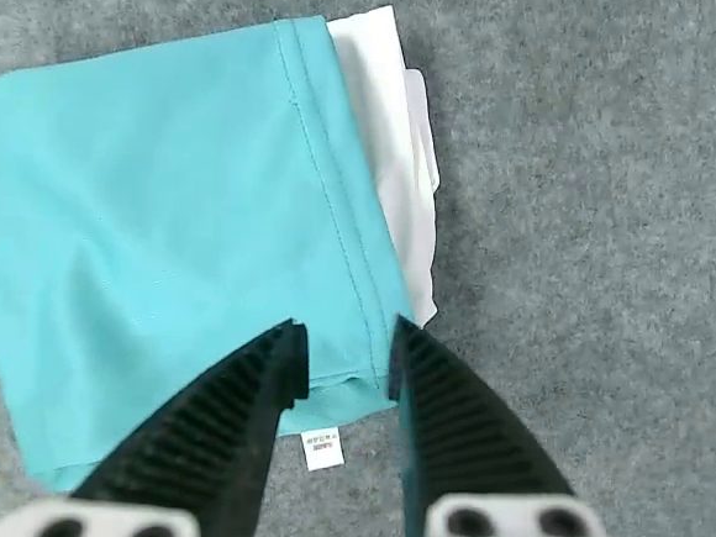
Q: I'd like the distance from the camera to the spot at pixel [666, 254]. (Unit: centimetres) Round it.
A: 27
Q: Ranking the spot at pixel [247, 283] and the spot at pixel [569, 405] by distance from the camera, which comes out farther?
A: spot at pixel [569, 405]
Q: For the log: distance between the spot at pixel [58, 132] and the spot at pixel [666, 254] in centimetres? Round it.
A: 26
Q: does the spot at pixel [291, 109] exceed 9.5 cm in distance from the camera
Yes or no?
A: Yes.
